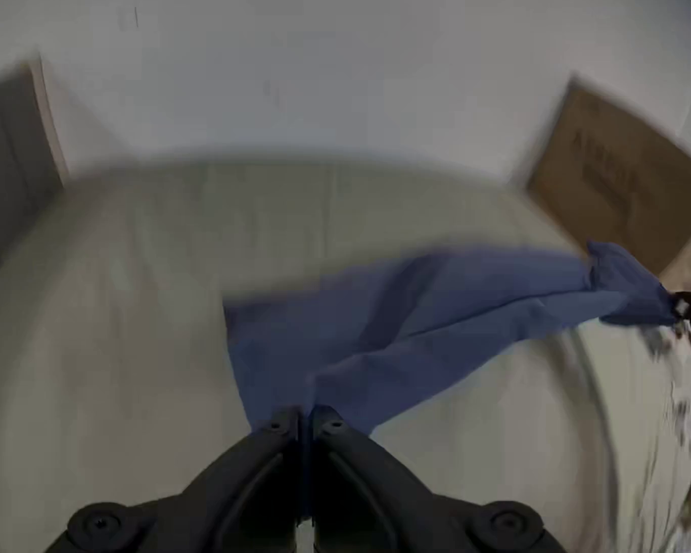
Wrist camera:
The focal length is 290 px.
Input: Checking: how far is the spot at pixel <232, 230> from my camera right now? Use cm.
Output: That's 45.2 cm.
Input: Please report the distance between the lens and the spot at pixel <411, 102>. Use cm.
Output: It's 63.8 cm away.
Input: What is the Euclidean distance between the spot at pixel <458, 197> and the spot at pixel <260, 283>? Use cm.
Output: Approximately 64.6 cm.
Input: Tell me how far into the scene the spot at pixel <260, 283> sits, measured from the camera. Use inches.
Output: That's 14.9 in.
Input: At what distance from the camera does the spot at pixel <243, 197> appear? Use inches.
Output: Around 21.2 in.
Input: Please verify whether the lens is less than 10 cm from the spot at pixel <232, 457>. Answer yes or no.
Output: yes
